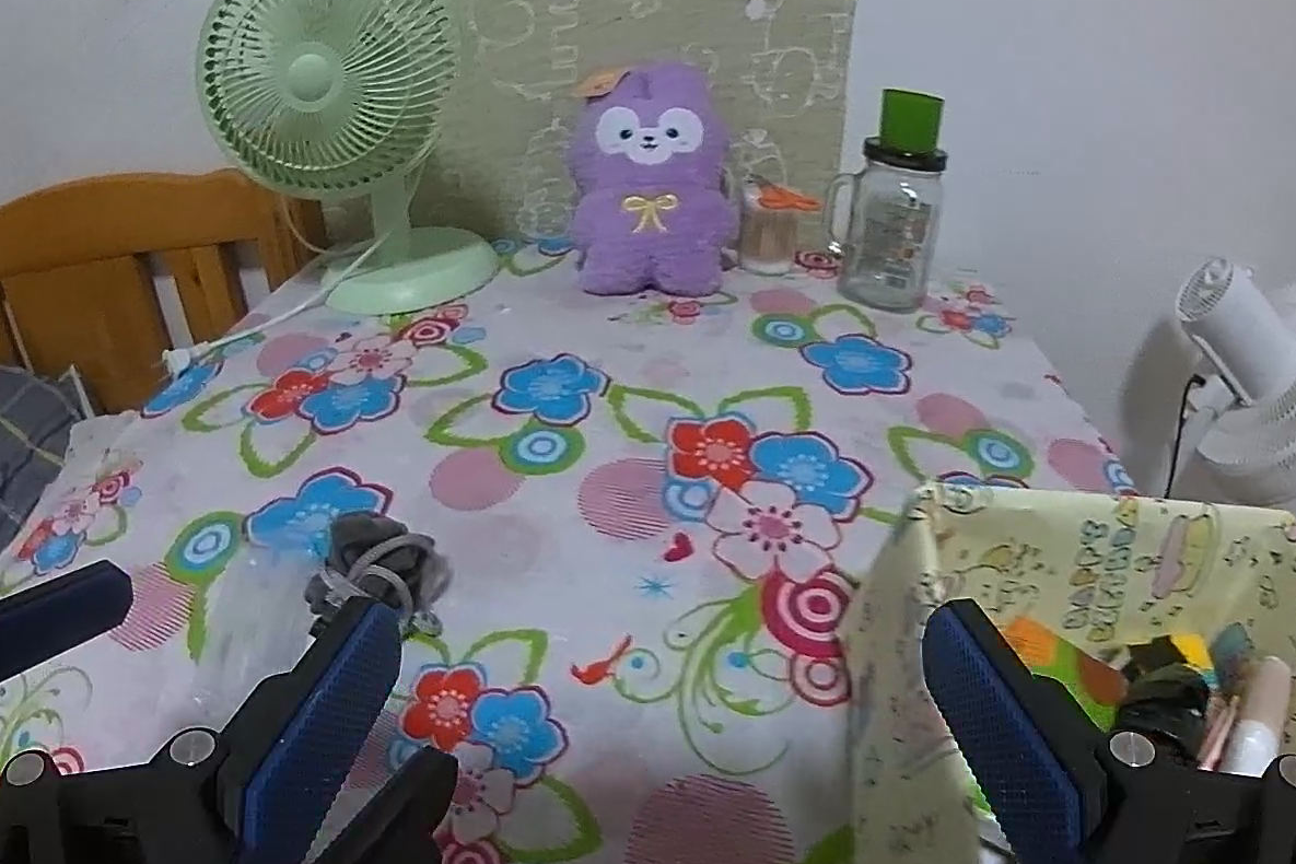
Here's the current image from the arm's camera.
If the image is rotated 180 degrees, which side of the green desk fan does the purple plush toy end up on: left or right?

left

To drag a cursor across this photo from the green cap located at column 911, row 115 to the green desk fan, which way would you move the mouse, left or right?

left

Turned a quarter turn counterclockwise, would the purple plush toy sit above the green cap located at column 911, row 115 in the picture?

no

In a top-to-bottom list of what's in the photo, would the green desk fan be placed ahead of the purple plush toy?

yes

